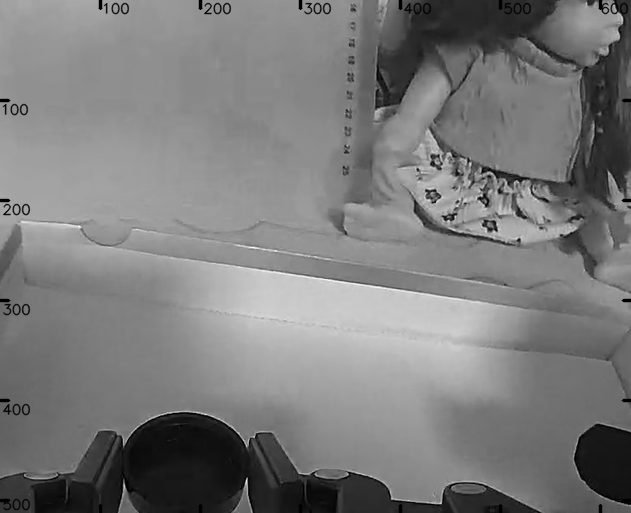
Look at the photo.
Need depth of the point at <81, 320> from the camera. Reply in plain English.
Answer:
Its depth is about 239mm.
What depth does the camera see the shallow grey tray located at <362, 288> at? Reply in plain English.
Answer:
269mm, roughly.
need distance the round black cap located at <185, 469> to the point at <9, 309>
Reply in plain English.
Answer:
Around 121mm.
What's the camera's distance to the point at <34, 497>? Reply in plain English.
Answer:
Around 84mm.
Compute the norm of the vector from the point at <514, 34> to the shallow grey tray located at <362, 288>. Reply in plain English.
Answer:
They're about 179mm apart.
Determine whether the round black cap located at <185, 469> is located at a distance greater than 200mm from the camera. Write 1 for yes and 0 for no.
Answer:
0
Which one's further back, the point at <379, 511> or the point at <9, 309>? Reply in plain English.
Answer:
The point at <9, 309> is deeper.
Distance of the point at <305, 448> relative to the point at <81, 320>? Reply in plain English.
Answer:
approx 103mm
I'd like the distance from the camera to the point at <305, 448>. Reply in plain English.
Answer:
It's about 219mm away.
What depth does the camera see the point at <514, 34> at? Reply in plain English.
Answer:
The depth is 329mm.
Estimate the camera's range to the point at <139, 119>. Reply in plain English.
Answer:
I'd say 316mm.
